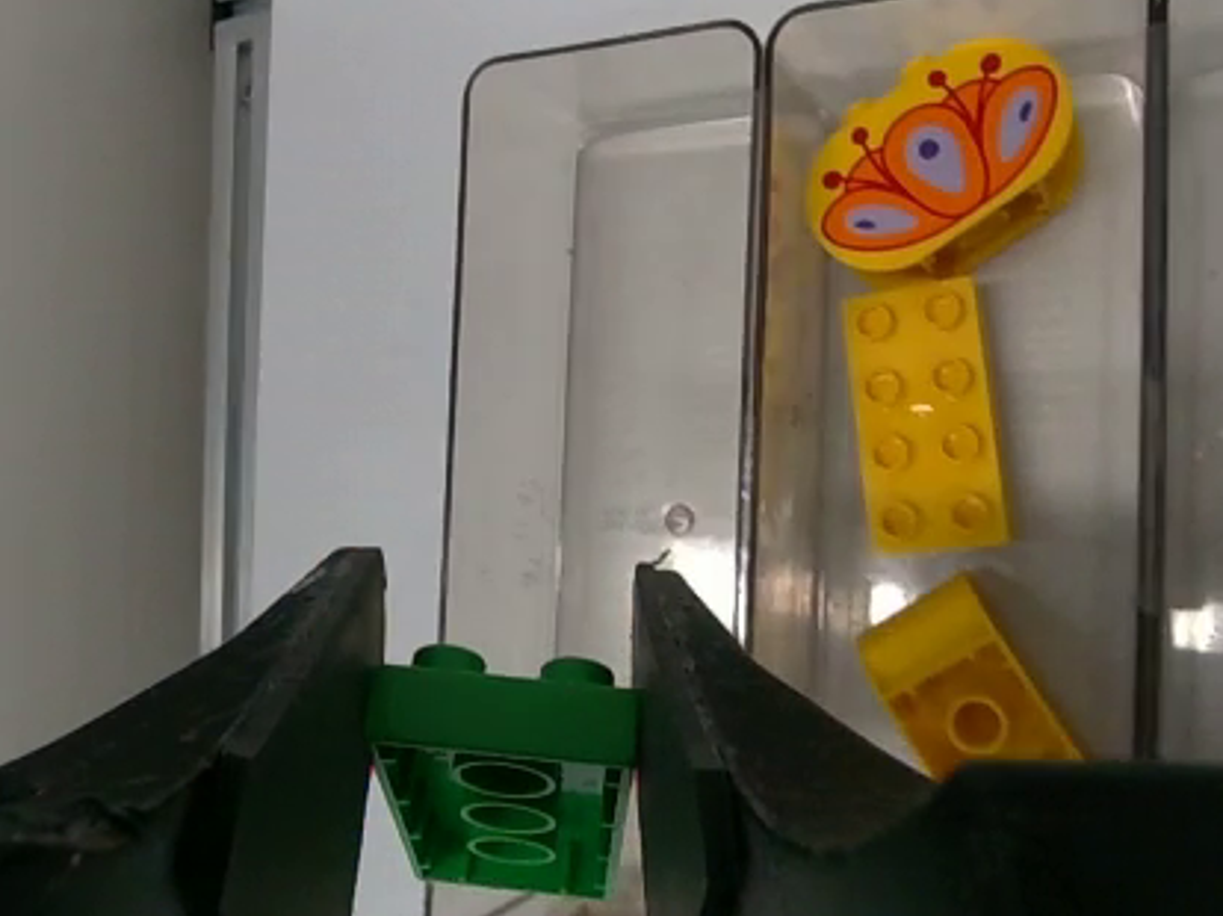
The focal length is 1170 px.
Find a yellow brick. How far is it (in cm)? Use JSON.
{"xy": [917, 347], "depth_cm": 27.5}
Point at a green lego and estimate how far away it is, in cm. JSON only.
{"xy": [503, 775], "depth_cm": 14.0}
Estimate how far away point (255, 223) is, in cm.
43.4
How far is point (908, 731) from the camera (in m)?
0.270
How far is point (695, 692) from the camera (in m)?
0.098
